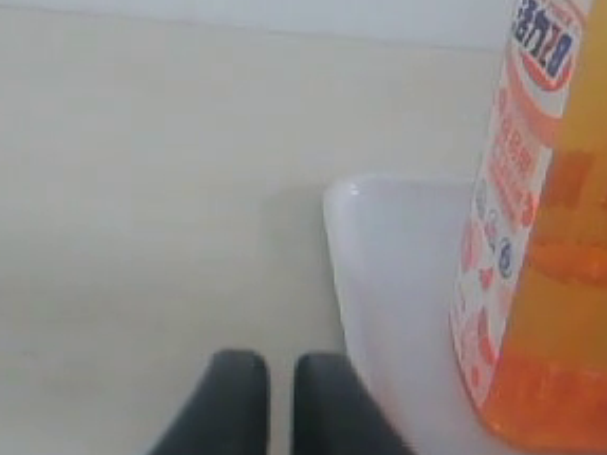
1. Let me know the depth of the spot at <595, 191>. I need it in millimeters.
Roughly 309mm.
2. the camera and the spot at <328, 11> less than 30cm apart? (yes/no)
No
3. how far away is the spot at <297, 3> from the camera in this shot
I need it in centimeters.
Maybe 64.2cm.
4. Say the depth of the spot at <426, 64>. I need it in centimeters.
That's 63.0cm.
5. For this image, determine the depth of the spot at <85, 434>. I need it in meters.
Its depth is about 0.356m.
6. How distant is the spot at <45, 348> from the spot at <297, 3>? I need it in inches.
The distance is about 12.9in.
